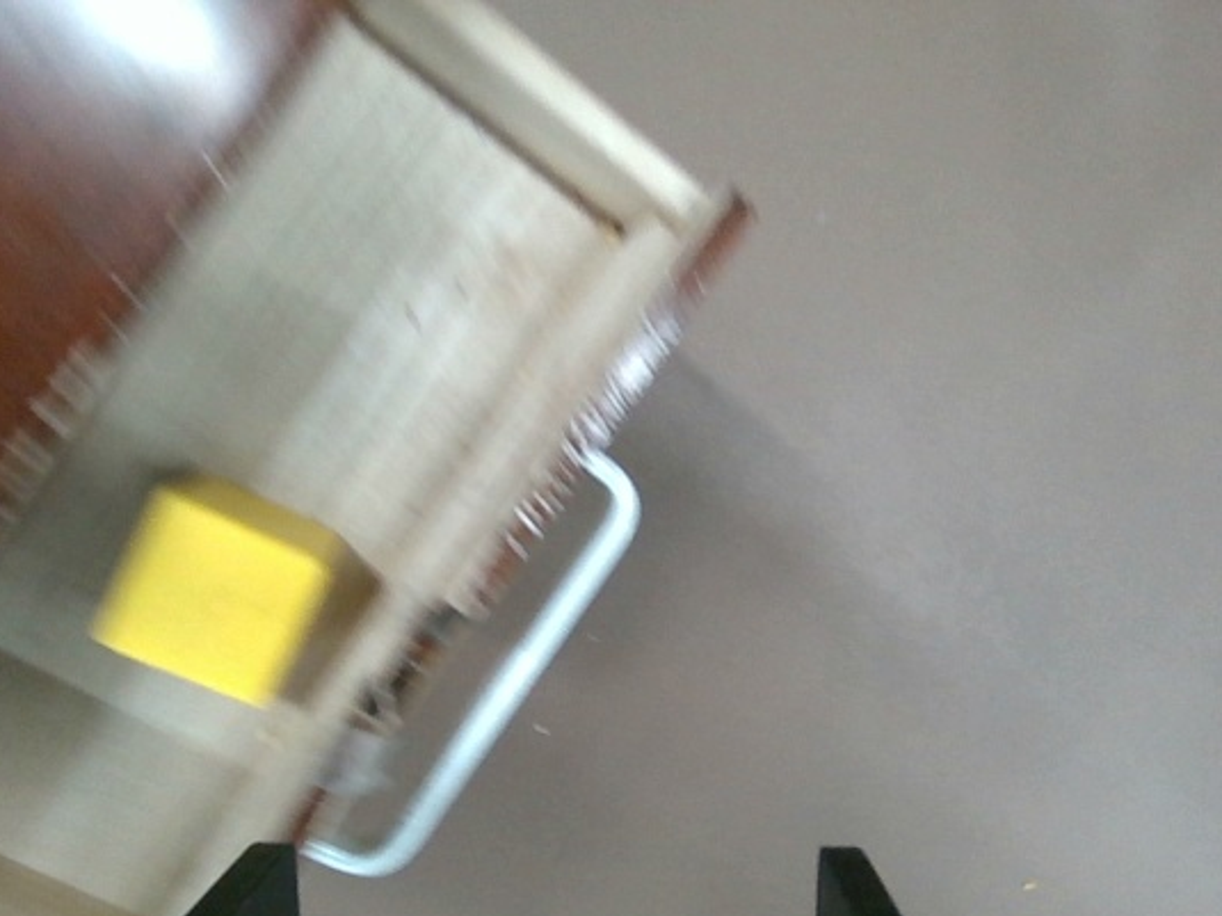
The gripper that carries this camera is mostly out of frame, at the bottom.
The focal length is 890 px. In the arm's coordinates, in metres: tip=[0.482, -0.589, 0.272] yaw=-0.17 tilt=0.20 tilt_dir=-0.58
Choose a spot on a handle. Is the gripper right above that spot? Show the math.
Handle: pixel (524, 686)
Where the gripper would land: (485, 591)
Gap right in the image: about 0.017 m
Gap up in the image: about -0.050 m
Image right, in the arm's axes = (cos(yaw), sin(yaw)) = (cos(-0.17), sin(-0.17)) = (0.986, -0.169)
Image up, in the arm's axes = (-sin(yaw), cos(yaw)) = (0.169, 0.986)
Move = gap right * image right + gap up * image up = 0.017 * (0.986, -0.169) + (-0.050) * (0.169, 0.986) = (0.008, -0.052) m
Goal = tip + move = (0.482, -0.589) + (0.008, -0.052) = (0.490, -0.641) m
Length of the move = sqrt(0.008^2 + (-0.052)^2) = 0.053 m
Lined up (within 0.02 m)? 0.053 >= 0.02, so no
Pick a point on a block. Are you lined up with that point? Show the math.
Block: pixel (227, 592)
Where the gripper would land: (485, 591)
Gap right in the image: about -0.081 m
Gap up in the image: about 0.039 m
Image right, in the arm's axes = (cos(yaw), sin(yaw)) = (cos(-0.17), sin(-0.17)) = (0.986, -0.169)
Image up, in the arm's axes = (-sin(yaw), cos(yaw)) = (0.169, 0.986)
Move = gap right * image right + gap up * image up = -0.081 * (0.986, -0.169) + 0.039 * (0.169, 0.986) = (-0.073, 0.052) m
Goal = tip + move = (0.482, -0.589) + (-0.073, 0.052) = (0.409, -0.537) m
Length of the move = sqrt((-0.073)^2 + 0.052^2) = 0.090 m
Lined up (within 0.02 m)? 0.090 >= 0.02, so no
